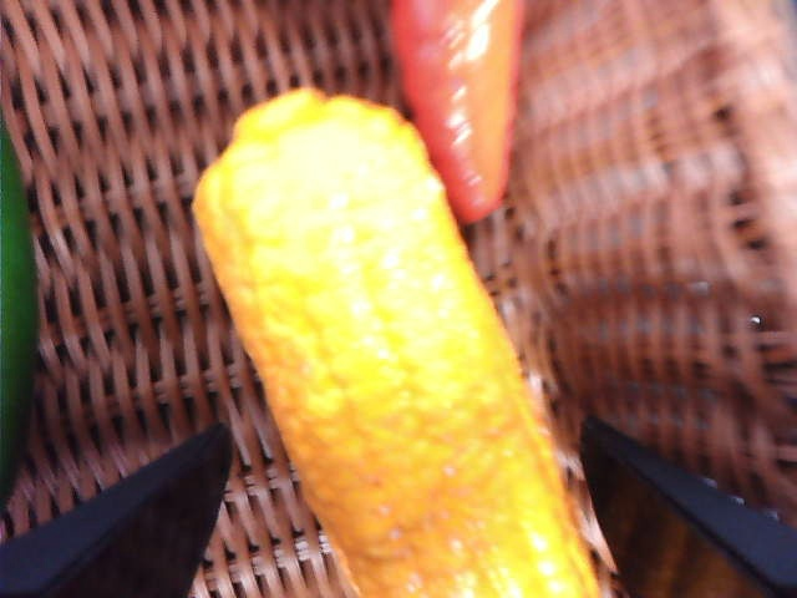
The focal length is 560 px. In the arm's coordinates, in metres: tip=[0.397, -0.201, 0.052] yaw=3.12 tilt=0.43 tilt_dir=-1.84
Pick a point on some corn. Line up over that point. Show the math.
Corn: at (385, 375)
Going straight down, the gripper lands at: (412, 435)
Error right in the image ≈ -0.007 m
Error up in the image ≈ 0.015 m
Image right, in the arm's axes = (cos(yaw), sin(yaw)) = (cos(3.12), sin(3.12)) = (-1.000, 0.022)
Image up, in the arm's axes = (-sin(yaw), cos(yaw)) = (-0.022, -1.000)
Move = error right × image right + error up × image up = -0.007 × (-1.000, 0.022) + 0.015 × (-0.022, -1.000) = (0.007, -0.015) m
New position = tip + move = (0.397, -0.201) + (0.007, -0.015) = (0.404, -0.216) m
Distance to move = √(0.007² + (-0.015)²) = 0.017 m
Lined up already (within 0.02 m)? 0.017 < 0.02, so yes
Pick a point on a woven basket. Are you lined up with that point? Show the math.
Woven basket: at (622, 251)
Going straight down, the gripper lands at: (412, 435)
Error right in the image ≈ 0.042 m
Error up in the image ≈ 0.039 m
Image right, in the arm's axes = (cos(yaw), sin(yaw)) = (cos(3.12), sin(3.12)) = (-1.000, 0.022)
Image up, in the arm's axes = (-sin(yaw), cos(yaw)) = (-0.022, -1.000)
Move = error right × image right + error up × image up = 0.042 × (-1.000, 0.022) + 0.039 × (-0.022, -1.000) = (-0.043, -0.038) m
New position = tip + move = (0.397, -0.201) + (-0.043, -0.038) = (0.354, -0.239) m
Distance to move = √((-0.043)² + (-0.038)²) = 0.057 m
Lined up (within 0.02 m)? 0.057 ≥ 0.02, so no
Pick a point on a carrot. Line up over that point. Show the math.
Carrot: at (462, 87)
Going straight down, the gripper lands at: (412, 435)
Error right in the image ≈ 0.009 m
Error up in the image ≈ 0.071 m
Image right, in the arm's axes = (cos(yaw), sin(yaw)) = (cos(3.12), sin(3.12)) = (-1.000, 0.022)
Image up, in the arm's axes = (-sin(yaw), cos(yaw)) = (-0.022, -1.000)
Move = error right × image right + error up × image up = 0.009 × (-1.000, 0.022) + 0.071 × (-0.022, -1.000) = (-0.011, -0.071) m
New position = tip + move = (0.397, -0.201) + (-0.011, -0.071) = (0.386, -0.272) m
Distance to move = √((-0.011)² + (-0.071)²) = 0.072 m
Lined up already (within 0.02 m)? 0.072 ≥ 0.02, so no
